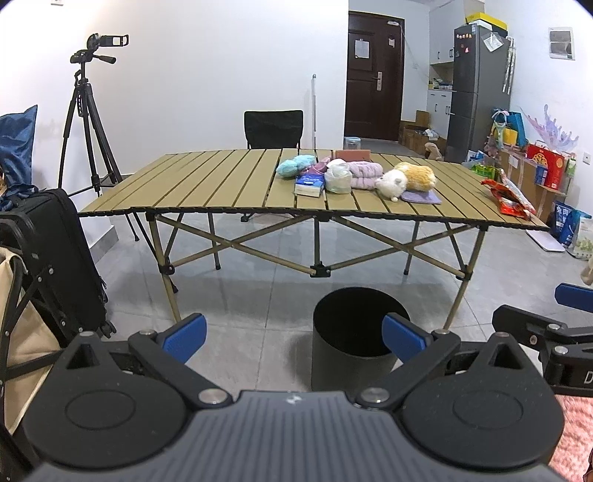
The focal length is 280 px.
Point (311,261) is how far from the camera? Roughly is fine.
Approx. 123 cm
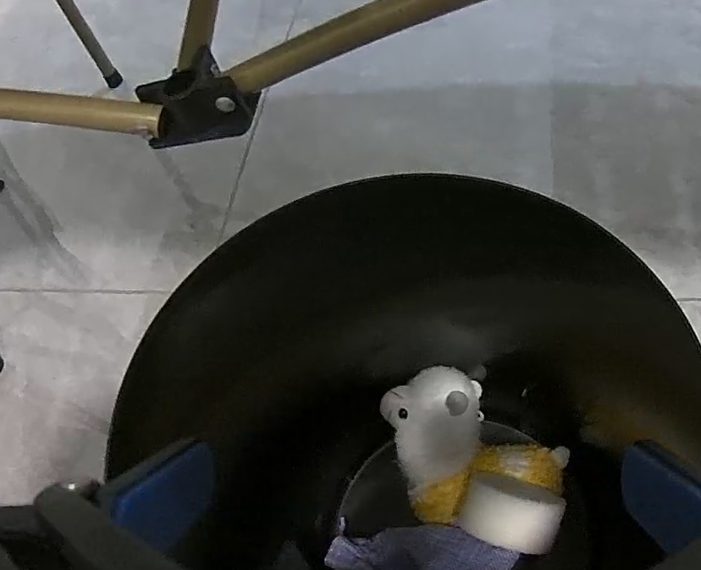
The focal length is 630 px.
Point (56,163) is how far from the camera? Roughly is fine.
Approx. 75 cm
